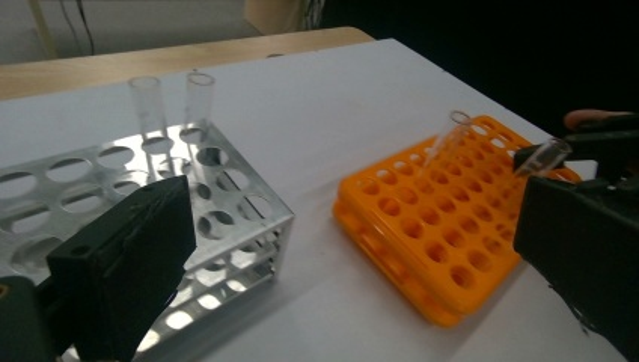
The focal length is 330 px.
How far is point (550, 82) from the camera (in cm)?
93.4
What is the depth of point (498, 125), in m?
0.37
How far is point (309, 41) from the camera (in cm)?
58.6
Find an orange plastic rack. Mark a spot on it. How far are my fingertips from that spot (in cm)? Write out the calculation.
Where the fingertips would meet: pixel (347, 202), depth ≈ 11.4 cm
Orange plastic rack: pixel (427, 216), depth ≈ 25.0 cm
Ahead = object depth - fingertip depth = 25.0 - 11.4 = 13.6 cm
Right of the fingertips ≈ 7.3 cm
Down from the fingertips ≈ 2.0 cm
Straight-line distance = √(ahead² + right² + down²) = √(13.6² + 7.3² + 2.0²) = 15.6 cm
